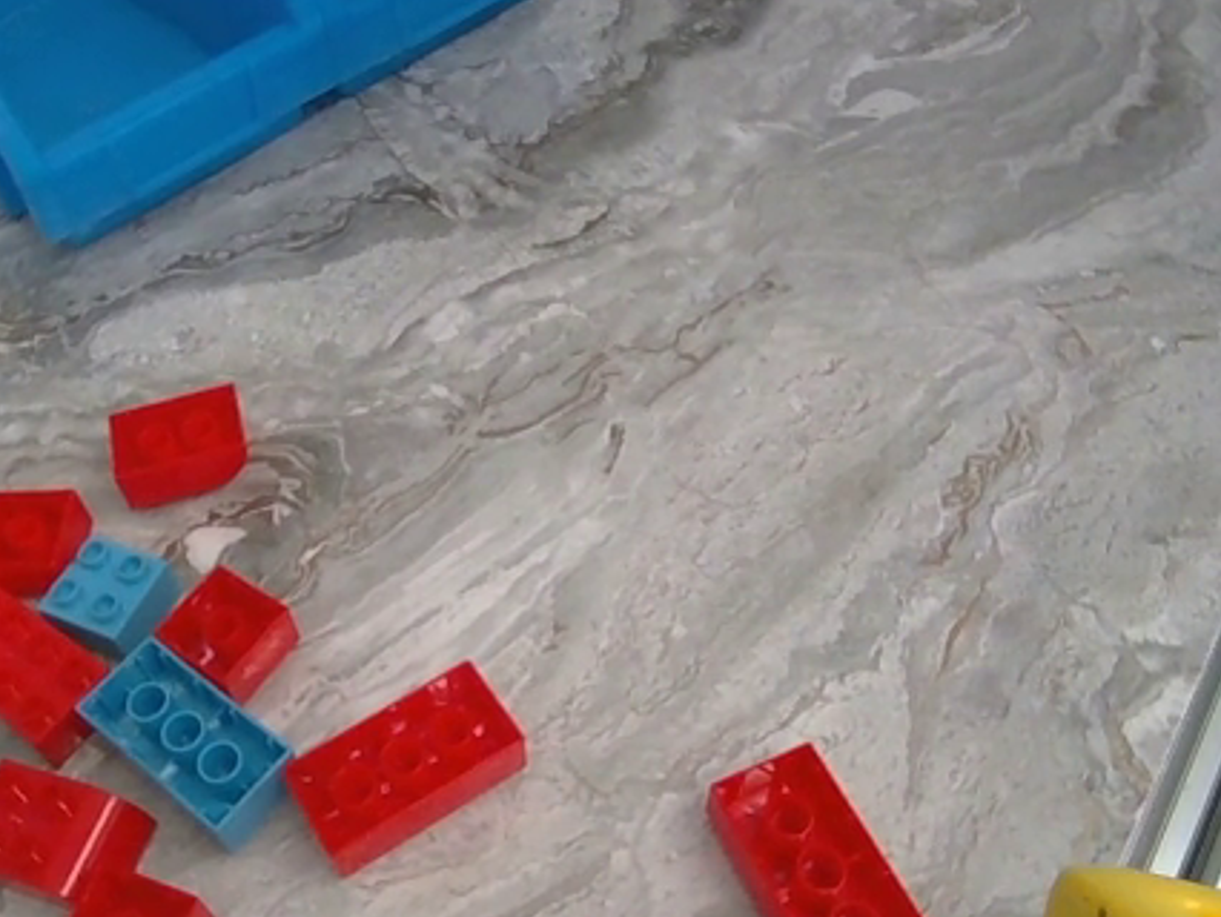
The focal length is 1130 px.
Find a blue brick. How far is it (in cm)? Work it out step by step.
Pixel: (113, 594)
Edges: (79, 638), (145, 554)
Size in the image = √((145 - 79)² + (638 - 554)²) = 107 px
Physical size ≈ 3.4 cm
Distance = focal length × physical size / size in the image = 1130 × 3.4 / 107 = 35.9 cm
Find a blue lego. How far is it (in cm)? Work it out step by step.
Pixel: (213, 757)
Edges: (158, 778), (229, 699)
Size in the image = √((229 - 158)² + (778 - 699)²) = 106 px
Physical size ≈ 3.1 cm
Distance = focal length × physical size / size in the image = 1130 × 3.1 / 106 = 33.0 cm
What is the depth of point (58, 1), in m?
0.626
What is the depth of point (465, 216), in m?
0.493
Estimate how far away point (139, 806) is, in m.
0.344
